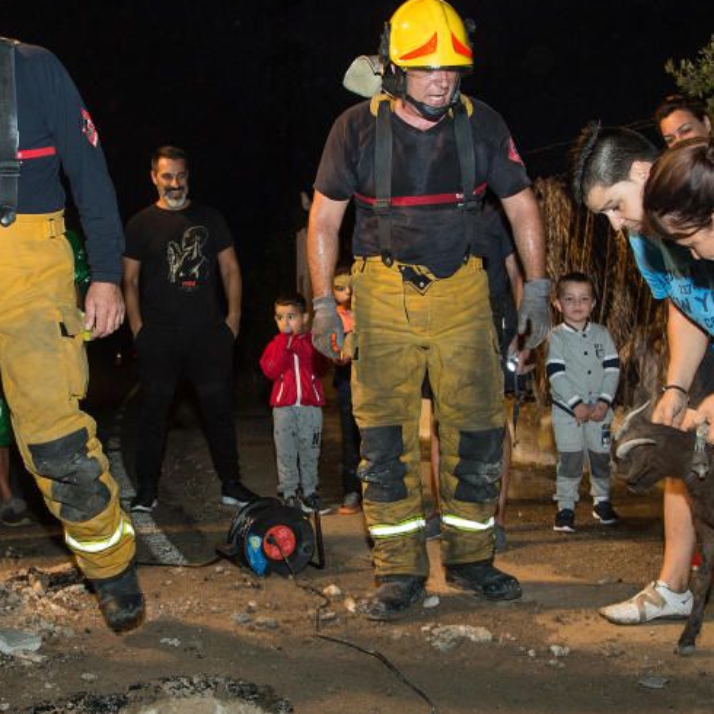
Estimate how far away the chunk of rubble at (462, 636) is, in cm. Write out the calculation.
Edge pixels: (425, 637), (493, 635)
Real size: about 27.2 cm
Size in pixels = sqrt((493 - 425)^2 + (637 - 635)^2) = 68 px
Focal length: about 950 px
Depth = focal length * real size / size in pixels = 950 * 27.2 / 68 = 380.0 cm
